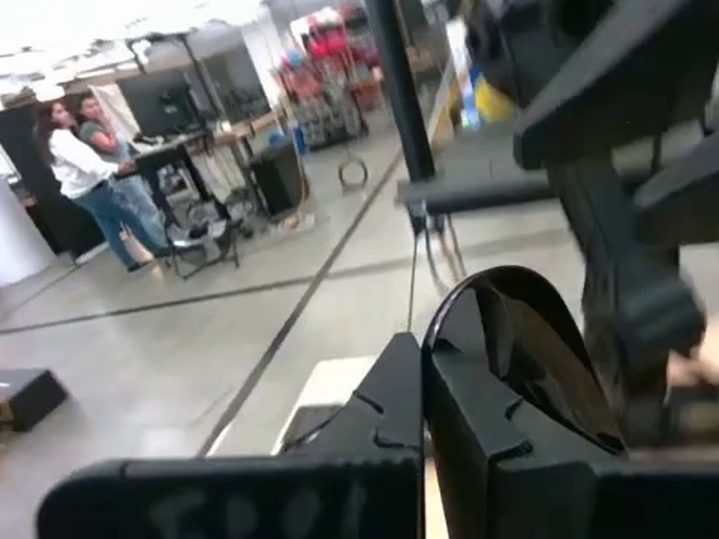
Q1. Who's closer to the camera, the spot at x=279, y=104 or the spot at x=167, y=381?
A: the spot at x=279, y=104 B: the spot at x=167, y=381
A1. B: the spot at x=167, y=381

Q2. In this picture, how far from the camera is the spot at x=288, y=354?
A: 0.5 m B: 0.2 m C: 1.1 m D: 2.5 m
A2. D: 2.5 m

Q3. What distance separates the spot at x=313, y=297 from the camera?
A: 1.5 m B: 0.7 m C: 2.9 m
A3. C: 2.9 m

Q4. If you measured from the camera, how much farther would the spot at x=346, y=35 be than the spot at x=87, y=354?
A: 1.6 m B: 0.8 m
A4. A: 1.6 m

Q5. What distance separates the spot at x=176, y=388 from the camera?
A: 2.5 m B: 1.5 m C: 4.2 m D: 6.9 m
A5. A: 2.5 m

Q6. Tell me how far it is between the spot at x=167, y=381 and the spot at x=346, y=35.
A: 2.1 m B: 3.8 m
A6. B: 3.8 m

Q7. How far from the spot at x=87, y=354 is the spot at x=176, y=388?
A: 1.1 m B: 0.7 m
A7. A: 1.1 m

